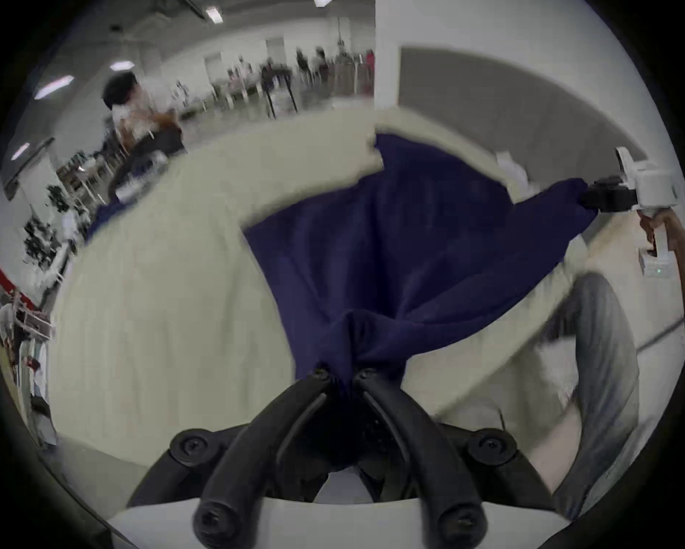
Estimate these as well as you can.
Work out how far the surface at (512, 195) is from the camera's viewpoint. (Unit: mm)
406 mm
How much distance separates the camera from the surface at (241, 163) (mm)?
495 mm
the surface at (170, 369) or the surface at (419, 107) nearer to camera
the surface at (170, 369)
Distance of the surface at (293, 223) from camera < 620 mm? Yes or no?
yes
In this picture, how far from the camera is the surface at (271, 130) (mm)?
647 mm
